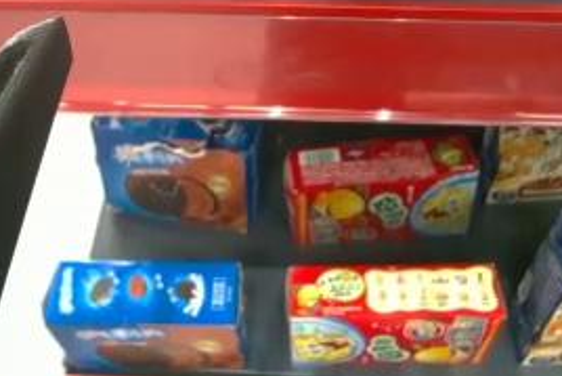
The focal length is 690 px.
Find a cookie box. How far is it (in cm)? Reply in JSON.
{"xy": [376, 314], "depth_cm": 42.3}
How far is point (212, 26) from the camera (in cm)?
19.1
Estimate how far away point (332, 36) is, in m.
0.190
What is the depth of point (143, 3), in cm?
19.0
